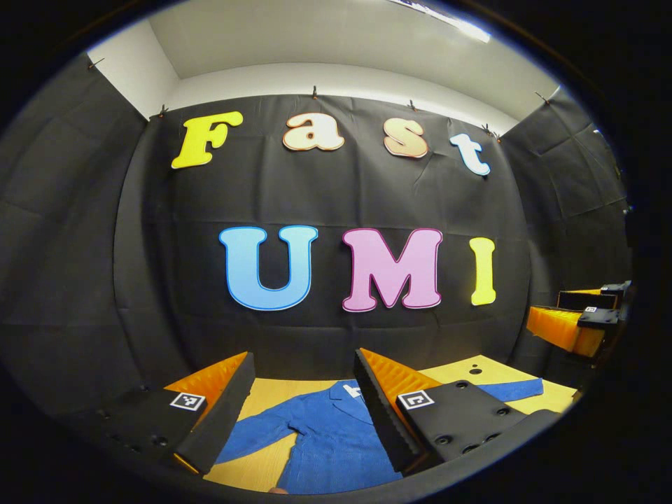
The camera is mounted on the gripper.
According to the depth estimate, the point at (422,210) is 82.2 centimeters from the camera.
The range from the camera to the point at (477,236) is 85.5 centimeters.
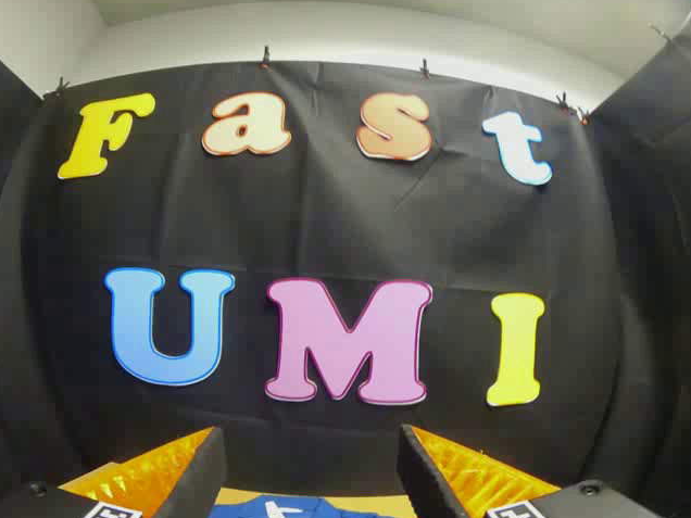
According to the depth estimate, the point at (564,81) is 117.3 centimeters from the camera.
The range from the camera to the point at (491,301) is 78.9 centimeters.
